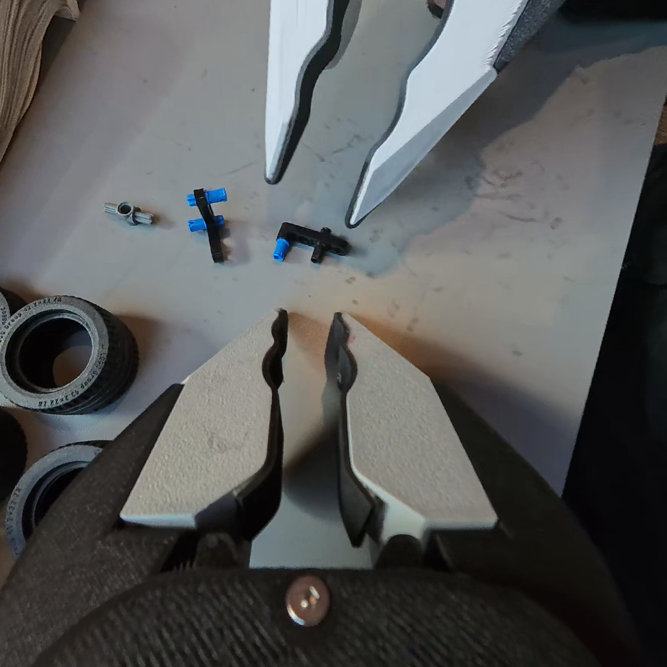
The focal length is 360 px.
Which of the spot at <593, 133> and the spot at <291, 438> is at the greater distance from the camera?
the spot at <593, 133>
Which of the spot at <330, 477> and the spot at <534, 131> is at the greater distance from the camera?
the spot at <534, 131>
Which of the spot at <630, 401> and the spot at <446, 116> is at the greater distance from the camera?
the spot at <630, 401>
